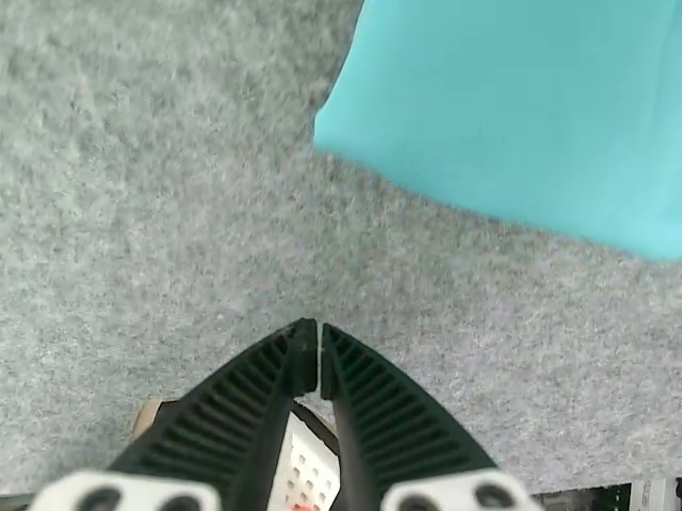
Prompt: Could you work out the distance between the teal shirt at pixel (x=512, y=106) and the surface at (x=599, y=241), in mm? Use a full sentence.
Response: From the teal shirt at pixel (x=512, y=106) to the surface at (x=599, y=241) it is 61 millimeters.

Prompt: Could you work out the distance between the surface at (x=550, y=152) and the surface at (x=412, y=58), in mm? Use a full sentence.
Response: From the surface at (x=550, y=152) to the surface at (x=412, y=58) it is 56 millimeters.

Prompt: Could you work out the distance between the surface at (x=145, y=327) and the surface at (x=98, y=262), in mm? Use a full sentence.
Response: From the surface at (x=145, y=327) to the surface at (x=98, y=262) it is 38 millimeters.

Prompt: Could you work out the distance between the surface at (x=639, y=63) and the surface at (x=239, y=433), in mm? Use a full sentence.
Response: From the surface at (x=639, y=63) to the surface at (x=239, y=433) it is 163 millimeters.

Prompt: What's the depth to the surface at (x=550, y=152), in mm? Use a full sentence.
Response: The surface at (x=550, y=152) has a depth from the camera of 164 millimeters.

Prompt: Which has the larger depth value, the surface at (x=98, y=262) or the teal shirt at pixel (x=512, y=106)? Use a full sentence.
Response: Of the surface at (x=98, y=262) and the teal shirt at pixel (x=512, y=106), the one sitting further away is the surface at (x=98, y=262).

